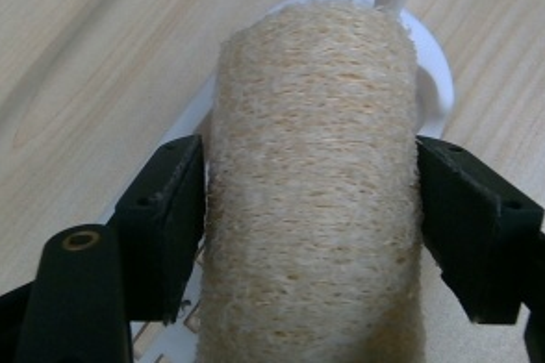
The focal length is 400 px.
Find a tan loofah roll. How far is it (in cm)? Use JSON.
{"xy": [316, 187], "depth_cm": 6.4}
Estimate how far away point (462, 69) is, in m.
0.13
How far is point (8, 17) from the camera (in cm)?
14.9
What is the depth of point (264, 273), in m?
0.06
